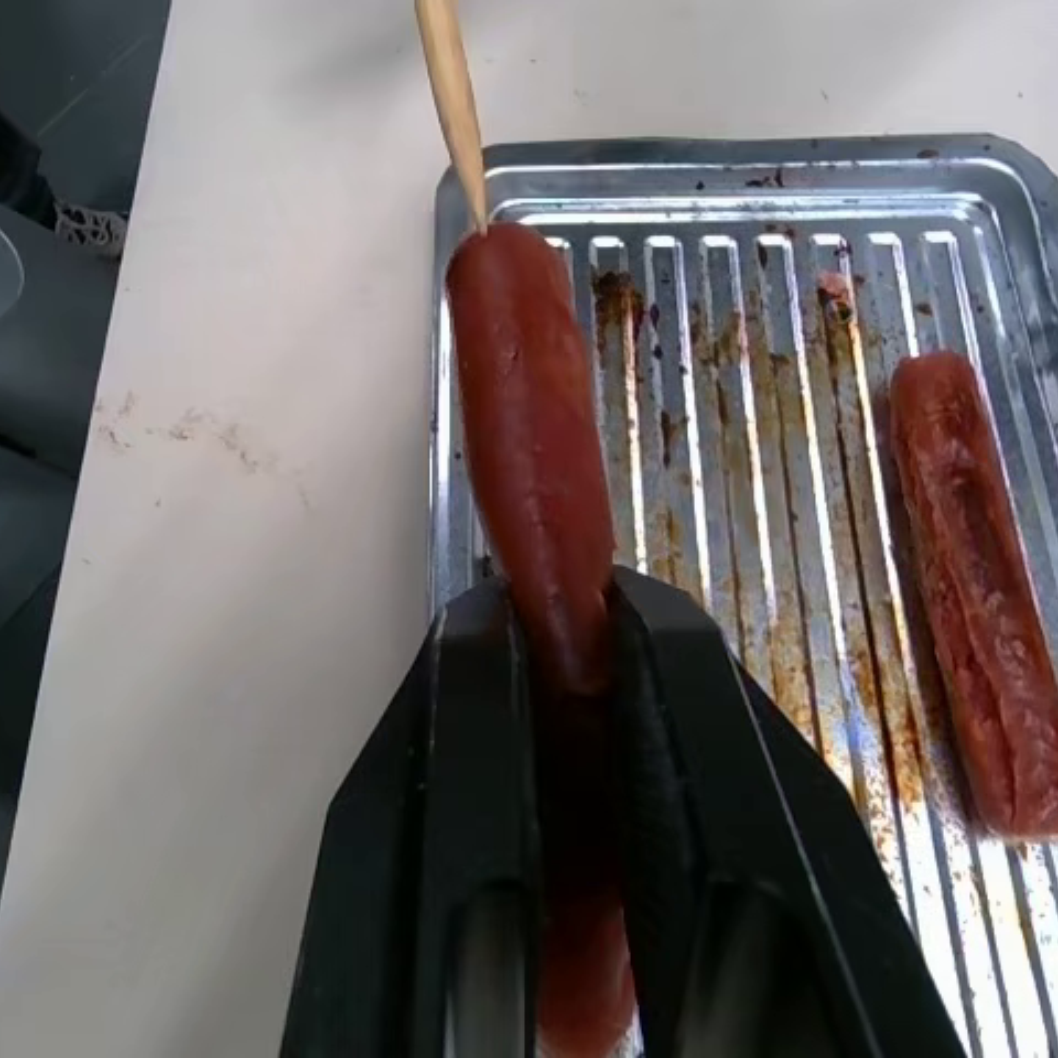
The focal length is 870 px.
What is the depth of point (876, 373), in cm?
19.1
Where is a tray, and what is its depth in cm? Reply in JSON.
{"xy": [757, 281], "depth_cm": 19.8}
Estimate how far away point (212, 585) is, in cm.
17.9
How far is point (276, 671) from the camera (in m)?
0.17
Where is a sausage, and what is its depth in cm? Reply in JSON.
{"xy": [1030, 783], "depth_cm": 15.0}
